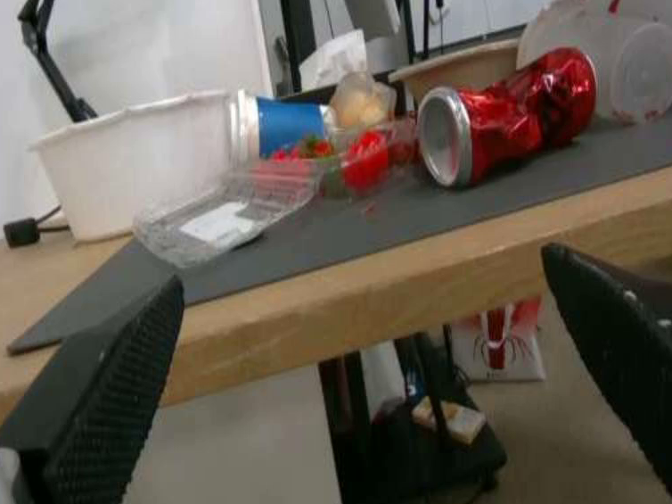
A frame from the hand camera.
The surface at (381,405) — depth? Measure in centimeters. 118.8 cm
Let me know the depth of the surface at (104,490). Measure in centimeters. 8.5 cm
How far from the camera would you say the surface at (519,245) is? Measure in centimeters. 18.4 cm
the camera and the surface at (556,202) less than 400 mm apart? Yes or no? yes
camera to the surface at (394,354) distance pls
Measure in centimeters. 119.9 cm
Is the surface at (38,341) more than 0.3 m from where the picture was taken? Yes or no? no
